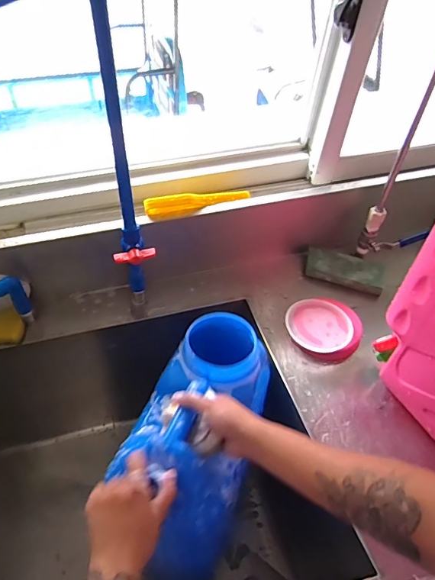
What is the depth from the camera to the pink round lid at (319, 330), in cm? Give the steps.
Edges: (285, 327), (362, 327)
Real size across the view ≈ 13.5 cm
Size in the image = 362 - 285 = 77 px
Focal length ≈ 430 px
Distance from the camera = focal length * real size / size in the image = 430 * 13.5 / 77 = 75.4 cm
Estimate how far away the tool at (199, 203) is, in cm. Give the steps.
Edges: (144, 210), (250, 196)
Real size across the view ≈ 19.1 cm
Size in the image = sqrt((250 - 144)^2 + (210 - 196)^2) = 107 px
Distance from the camera = focal length * real size / size in the image = 430 * 19.1 / 107 = 76.8 cm
